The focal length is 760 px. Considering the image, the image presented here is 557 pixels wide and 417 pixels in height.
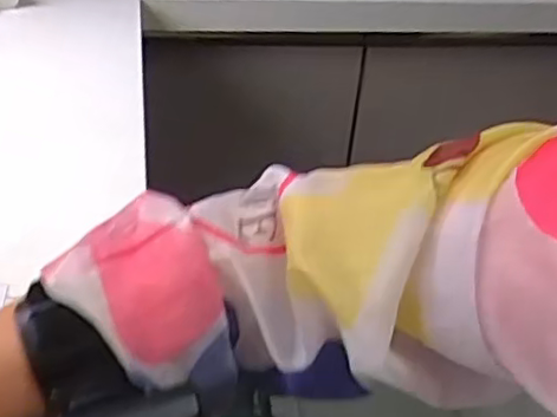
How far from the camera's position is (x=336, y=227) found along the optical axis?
29.7 centimetres

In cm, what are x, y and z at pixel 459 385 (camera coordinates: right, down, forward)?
(7.2, 7.1, 31.2)

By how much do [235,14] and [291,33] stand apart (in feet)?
0.301

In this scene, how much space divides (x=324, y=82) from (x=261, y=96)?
0.103m

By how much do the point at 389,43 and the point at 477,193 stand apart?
0.955 m

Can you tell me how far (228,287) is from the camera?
0.320 meters

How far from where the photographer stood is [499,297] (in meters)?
0.262

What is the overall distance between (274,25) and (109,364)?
0.892 m

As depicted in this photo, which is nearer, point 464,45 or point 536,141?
point 536,141

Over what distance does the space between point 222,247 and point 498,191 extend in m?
0.112

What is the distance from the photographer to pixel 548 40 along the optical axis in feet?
4.040

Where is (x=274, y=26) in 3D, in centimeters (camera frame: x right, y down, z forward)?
(-0.5, -27.3, 112.8)

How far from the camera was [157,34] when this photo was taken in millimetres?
1096

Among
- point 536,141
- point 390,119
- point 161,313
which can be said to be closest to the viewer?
point 536,141

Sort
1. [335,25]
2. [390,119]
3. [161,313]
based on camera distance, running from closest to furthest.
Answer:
[161,313] → [335,25] → [390,119]

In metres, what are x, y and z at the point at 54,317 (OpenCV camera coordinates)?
(-0.090, 0.044, 0.306)

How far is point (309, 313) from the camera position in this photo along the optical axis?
31.2 cm

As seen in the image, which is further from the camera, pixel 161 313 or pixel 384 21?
pixel 384 21

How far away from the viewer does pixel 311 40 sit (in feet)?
3.798

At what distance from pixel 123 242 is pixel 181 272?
3.0 cm

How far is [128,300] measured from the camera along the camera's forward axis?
304 millimetres

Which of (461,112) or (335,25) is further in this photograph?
(461,112)

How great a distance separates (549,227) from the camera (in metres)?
0.251
